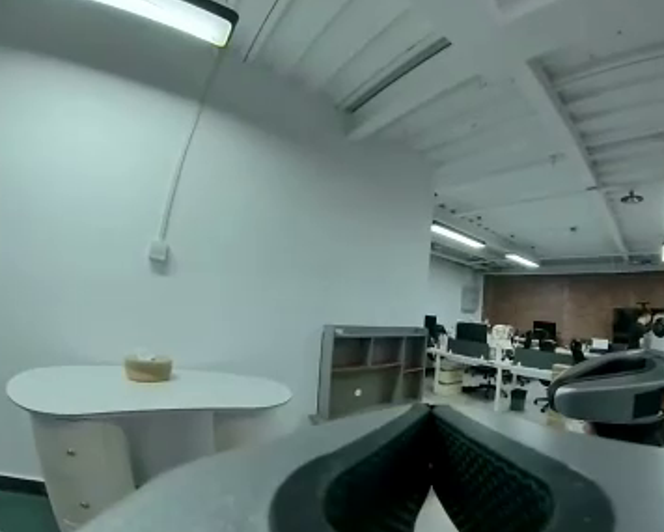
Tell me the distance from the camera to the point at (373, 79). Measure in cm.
Its depth is about 164 cm.
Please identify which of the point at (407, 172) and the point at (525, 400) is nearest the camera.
Looks like the point at (407, 172).
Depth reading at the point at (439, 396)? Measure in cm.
I'd estimate 398 cm.
